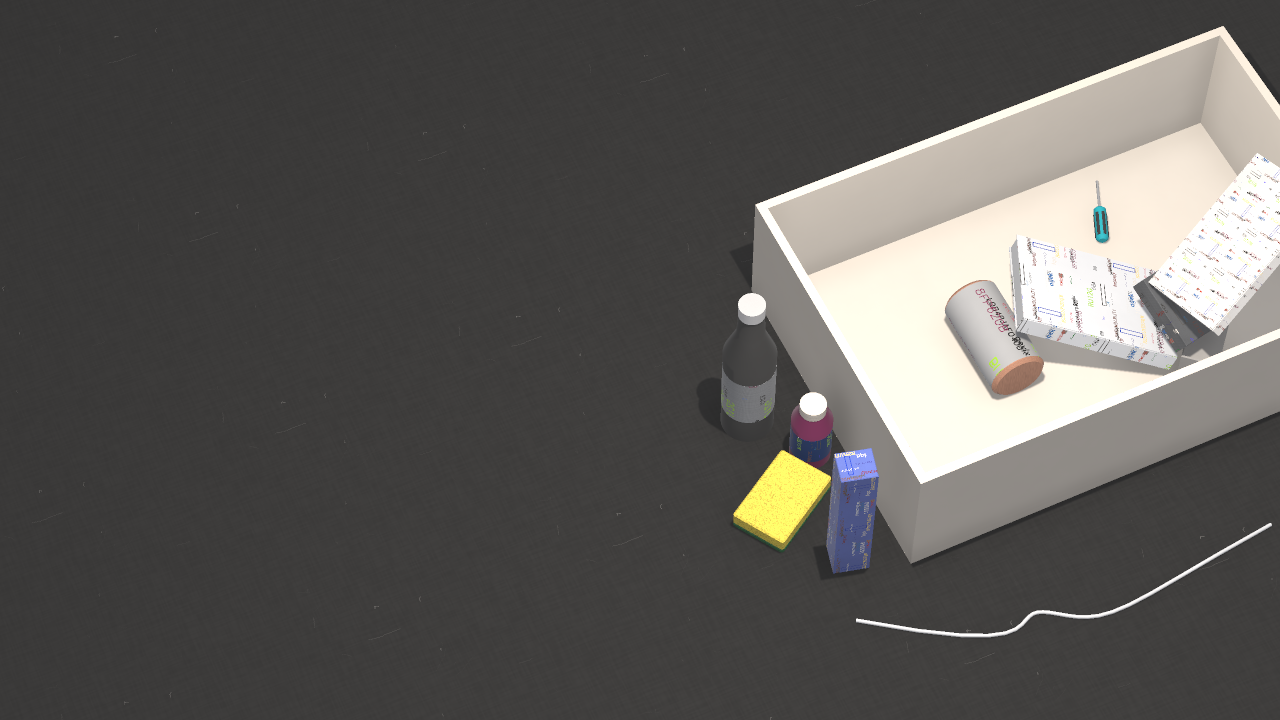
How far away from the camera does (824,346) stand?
375.7 cm

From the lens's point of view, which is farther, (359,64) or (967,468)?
(359,64)

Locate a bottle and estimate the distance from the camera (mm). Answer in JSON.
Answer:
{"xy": [811, 430], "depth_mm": 3757}

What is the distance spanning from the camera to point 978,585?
12.261 feet

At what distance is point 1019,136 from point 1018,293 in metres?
0.197

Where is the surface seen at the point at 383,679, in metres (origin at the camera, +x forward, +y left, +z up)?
(3.677, 0.276, -0.344)

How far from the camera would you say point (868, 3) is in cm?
418.1

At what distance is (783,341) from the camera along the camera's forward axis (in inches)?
153.68

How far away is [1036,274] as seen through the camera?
385.5 centimetres

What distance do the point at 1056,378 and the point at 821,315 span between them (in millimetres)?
322

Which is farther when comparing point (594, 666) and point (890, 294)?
point (890, 294)

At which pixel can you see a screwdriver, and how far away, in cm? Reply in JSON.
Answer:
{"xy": [1100, 220], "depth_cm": 398.1}

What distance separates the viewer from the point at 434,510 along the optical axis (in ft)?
12.438

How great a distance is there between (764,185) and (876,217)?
0.561 feet

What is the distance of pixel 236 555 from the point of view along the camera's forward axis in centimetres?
376.1

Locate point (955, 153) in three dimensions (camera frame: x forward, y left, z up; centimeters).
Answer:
(388.8, -35.9, 23.5)

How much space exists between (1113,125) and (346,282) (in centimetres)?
91.2

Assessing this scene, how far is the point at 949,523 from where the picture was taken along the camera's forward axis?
371.5cm
